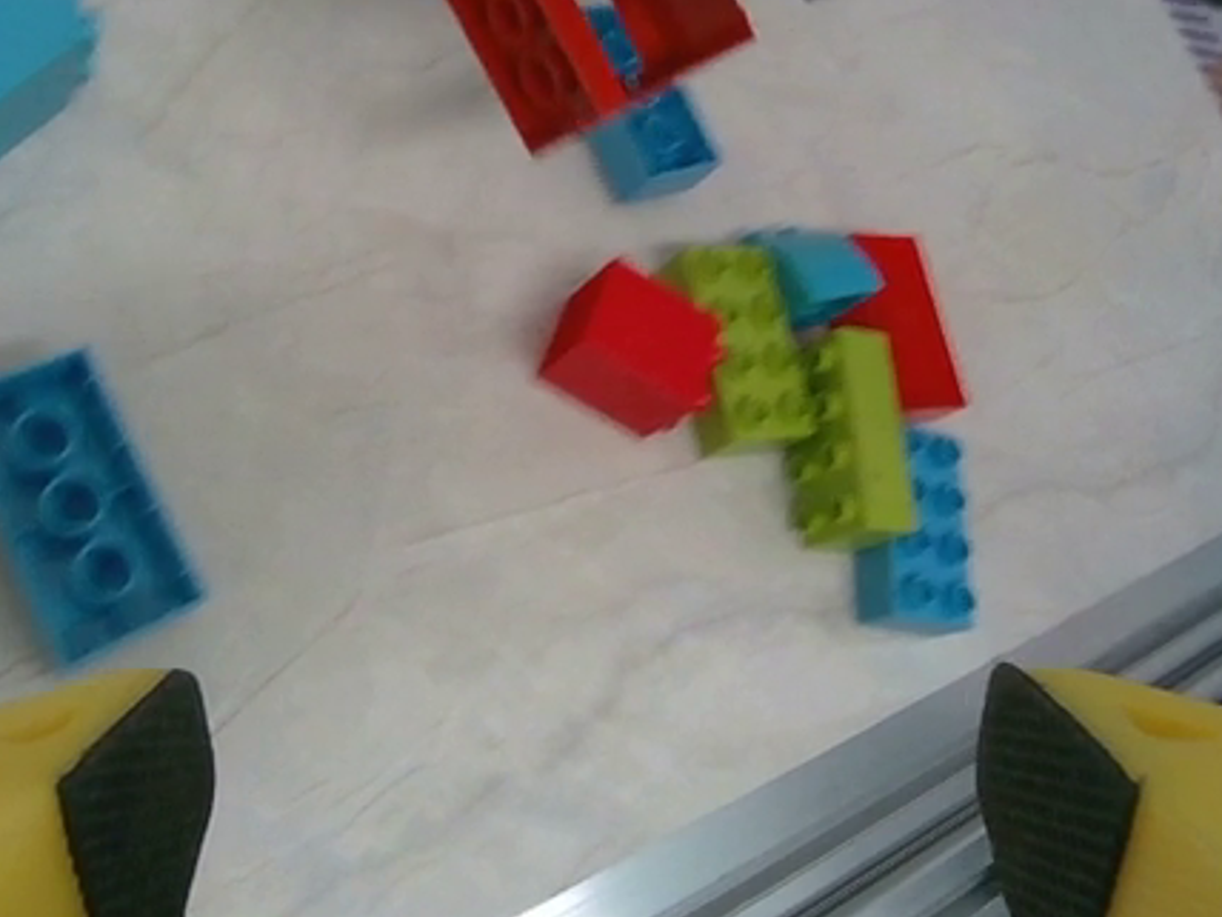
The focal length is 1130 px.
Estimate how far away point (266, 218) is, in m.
0.308
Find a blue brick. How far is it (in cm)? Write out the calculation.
Position in the image: (61, 481)
Edges: (6, 375), (133, 634)
Apparent span = √((133 - 6)² + (634 - 375)²) = 288 px
Real span ≈ 6.2 cm
Distance = focal length · real span / apparent span = 1130 · 6.2 / 288 = 24.3 cm
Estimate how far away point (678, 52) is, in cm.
28.6
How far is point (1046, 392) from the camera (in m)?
0.433
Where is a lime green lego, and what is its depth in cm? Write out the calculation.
Position in the image: (852, 489)
Edges: (827, 334), (859, 546)
Apparent span = √((859 - 827)² + (546 - 334)²) = 214 px
Real span ≈ 6.5 cm
Distance = focal length · real span / apparent span = 1130 · 6.5 / 214 = 34.3 cm
